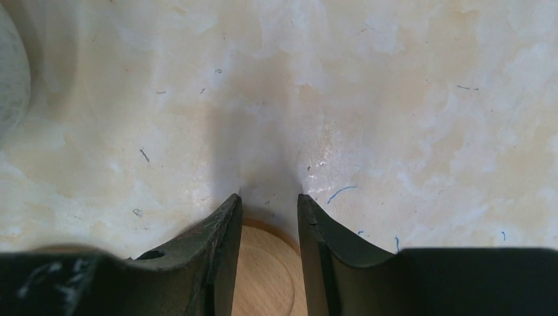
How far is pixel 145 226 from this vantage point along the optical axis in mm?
151

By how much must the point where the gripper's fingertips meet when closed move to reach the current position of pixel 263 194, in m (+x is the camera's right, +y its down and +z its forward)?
(-0.004, -0.002, 0.003)

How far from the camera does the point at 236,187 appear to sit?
15.0 centimetres

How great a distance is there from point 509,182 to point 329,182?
4.22 inches

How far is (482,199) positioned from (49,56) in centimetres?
23.7

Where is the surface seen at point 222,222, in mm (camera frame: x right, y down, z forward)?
(-20, 22, 101)

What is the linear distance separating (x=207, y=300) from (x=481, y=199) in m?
0.166

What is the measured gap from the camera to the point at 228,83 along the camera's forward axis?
0.451ft

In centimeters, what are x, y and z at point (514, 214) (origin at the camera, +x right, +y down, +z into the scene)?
(14.1, 3.3, 16.9)

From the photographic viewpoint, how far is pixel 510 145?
0.158 m

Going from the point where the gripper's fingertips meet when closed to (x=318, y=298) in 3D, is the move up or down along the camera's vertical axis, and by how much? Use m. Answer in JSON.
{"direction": "down", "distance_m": 0.021}

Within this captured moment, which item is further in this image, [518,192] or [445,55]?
[518,192]

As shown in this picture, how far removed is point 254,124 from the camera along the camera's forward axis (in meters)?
0.143

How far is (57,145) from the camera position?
0.451 feet

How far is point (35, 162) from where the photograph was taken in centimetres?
13.8

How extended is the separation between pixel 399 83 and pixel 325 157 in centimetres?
5.3

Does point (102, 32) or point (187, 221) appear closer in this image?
point (102, 32)

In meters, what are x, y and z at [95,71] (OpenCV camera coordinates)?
(-0.086, -0.041, 0.131)

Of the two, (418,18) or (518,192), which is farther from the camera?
(518,192)

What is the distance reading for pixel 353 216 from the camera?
15.9cm

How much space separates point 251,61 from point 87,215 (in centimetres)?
11.6

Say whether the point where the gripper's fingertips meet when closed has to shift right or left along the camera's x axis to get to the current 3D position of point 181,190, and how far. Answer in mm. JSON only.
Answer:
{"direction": "left", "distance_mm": 47}

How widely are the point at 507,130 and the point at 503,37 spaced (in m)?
0.049

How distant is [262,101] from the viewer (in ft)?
0.462

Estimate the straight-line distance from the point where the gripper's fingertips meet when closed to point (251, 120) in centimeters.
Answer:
4.2
